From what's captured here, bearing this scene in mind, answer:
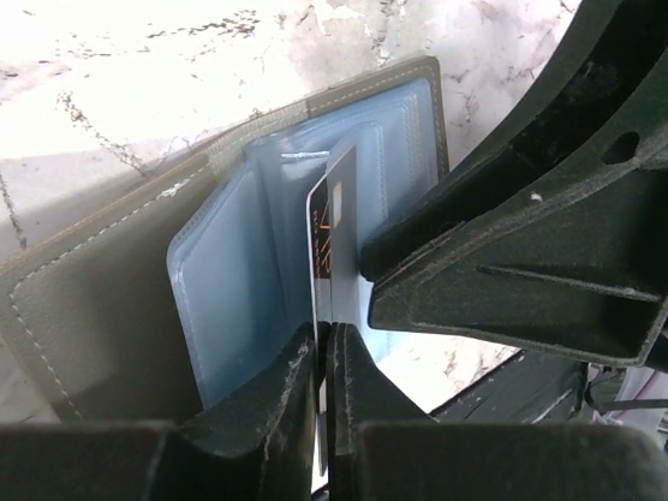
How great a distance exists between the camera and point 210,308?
0.13 m

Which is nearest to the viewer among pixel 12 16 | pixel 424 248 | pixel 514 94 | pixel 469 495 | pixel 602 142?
pixel 469 495

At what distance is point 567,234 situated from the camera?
0.457 feet

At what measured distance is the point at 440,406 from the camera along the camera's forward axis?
0.26 metres

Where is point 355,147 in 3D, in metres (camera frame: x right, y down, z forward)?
(0.007, -0.031, 0.159)

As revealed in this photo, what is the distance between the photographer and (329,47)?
15.9 centimetres

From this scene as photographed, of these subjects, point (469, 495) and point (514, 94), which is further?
point (514, 94)

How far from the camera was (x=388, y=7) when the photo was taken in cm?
17.1

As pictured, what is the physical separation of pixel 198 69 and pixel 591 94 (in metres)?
0.11

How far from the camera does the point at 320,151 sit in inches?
6.00

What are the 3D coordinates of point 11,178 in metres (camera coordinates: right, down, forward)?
(-0.067, -0.015, 0.111)

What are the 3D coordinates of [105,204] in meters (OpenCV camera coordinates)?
(-0.054, -0.011, 0.125)

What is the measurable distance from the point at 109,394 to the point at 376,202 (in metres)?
0.10

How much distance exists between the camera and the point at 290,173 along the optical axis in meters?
0.14

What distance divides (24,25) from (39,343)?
68 mm

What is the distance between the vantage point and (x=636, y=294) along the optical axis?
13.7 centimetres

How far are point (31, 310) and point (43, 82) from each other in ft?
0.16

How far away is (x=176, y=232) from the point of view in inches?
5.42

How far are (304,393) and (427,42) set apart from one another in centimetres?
14.1

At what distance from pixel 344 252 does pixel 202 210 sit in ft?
0.15

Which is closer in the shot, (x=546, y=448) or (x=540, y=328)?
(x=546, y=448)

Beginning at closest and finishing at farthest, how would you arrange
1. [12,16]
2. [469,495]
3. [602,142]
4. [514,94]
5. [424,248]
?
[469,495] < [12,16] < [602,142] < [424,248] < [514,94]

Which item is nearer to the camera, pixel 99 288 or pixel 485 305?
pixel 99 288
